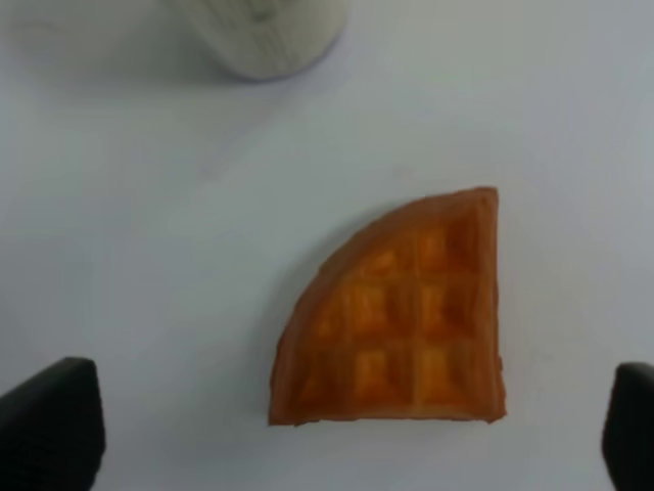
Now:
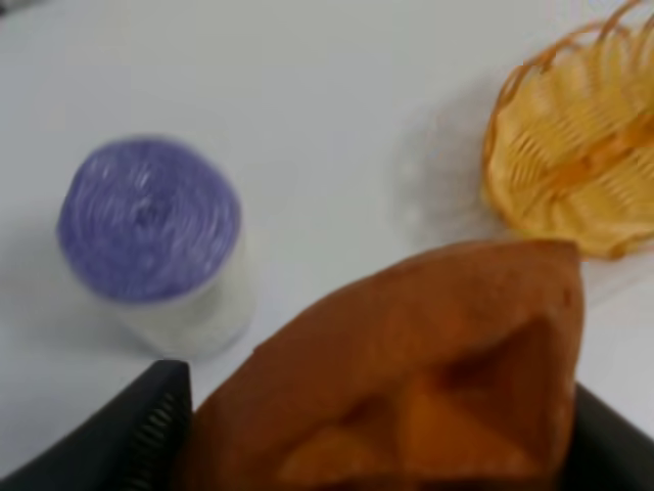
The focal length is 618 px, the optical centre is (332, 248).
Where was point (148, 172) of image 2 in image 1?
out of view
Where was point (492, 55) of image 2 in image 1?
out of view
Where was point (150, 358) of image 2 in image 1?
[239, 105]
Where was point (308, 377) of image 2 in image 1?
moved
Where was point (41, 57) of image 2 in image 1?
out of view
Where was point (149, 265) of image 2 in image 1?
out of view
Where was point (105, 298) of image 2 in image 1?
out of view
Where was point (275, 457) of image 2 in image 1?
moved
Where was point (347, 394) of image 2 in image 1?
moved
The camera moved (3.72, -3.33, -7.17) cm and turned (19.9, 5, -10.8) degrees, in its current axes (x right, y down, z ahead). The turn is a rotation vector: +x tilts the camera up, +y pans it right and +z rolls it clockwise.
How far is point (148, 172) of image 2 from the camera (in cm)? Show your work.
In image 1: out of view, so can't triangulate
Depth ≈ 20.7 cm
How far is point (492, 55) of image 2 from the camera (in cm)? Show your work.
In image 1: out of view, so can't triangulate
Depth ≈ 36.5 cm
